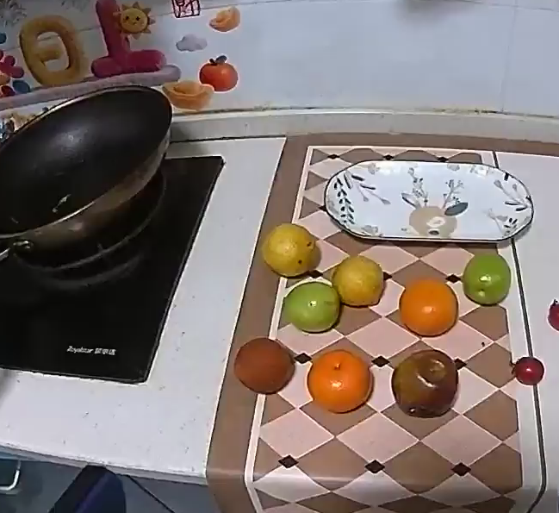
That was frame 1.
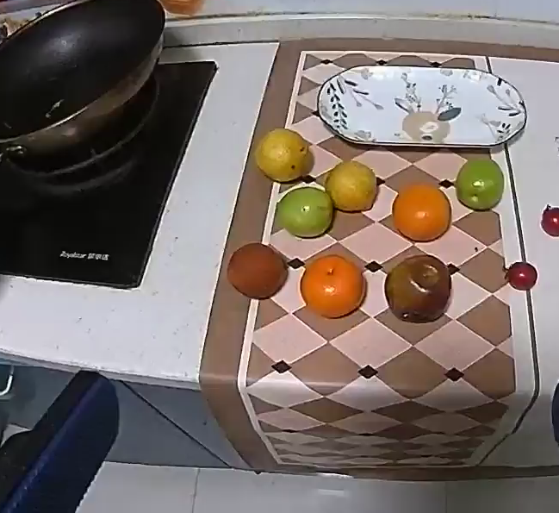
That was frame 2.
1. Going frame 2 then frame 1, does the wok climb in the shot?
No
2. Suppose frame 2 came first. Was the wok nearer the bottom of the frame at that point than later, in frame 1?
No
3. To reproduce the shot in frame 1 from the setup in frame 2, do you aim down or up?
Up
